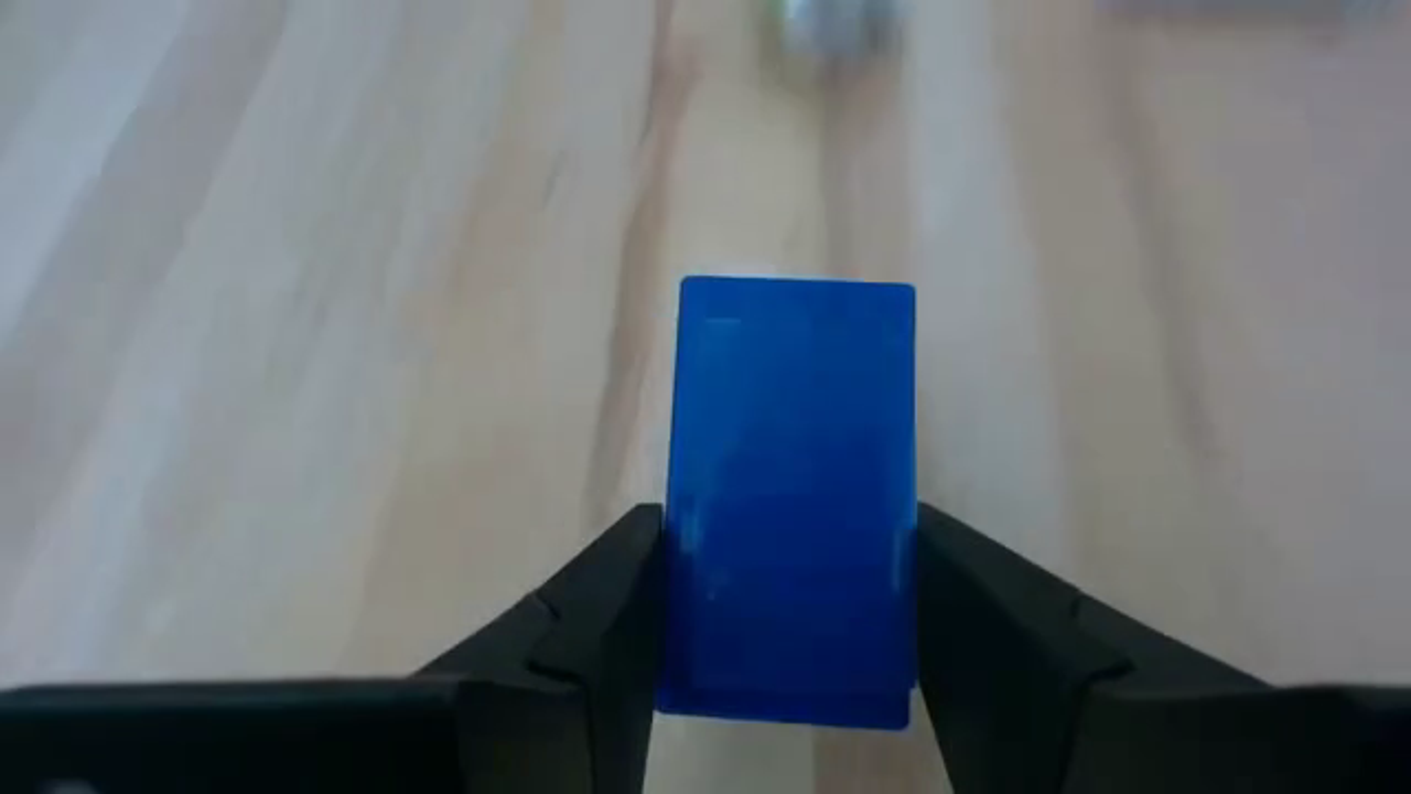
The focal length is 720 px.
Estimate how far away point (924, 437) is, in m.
0.137
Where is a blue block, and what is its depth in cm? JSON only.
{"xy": [790, 477], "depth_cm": 9.4}
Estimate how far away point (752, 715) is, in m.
0.088
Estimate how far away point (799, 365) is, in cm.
9.7
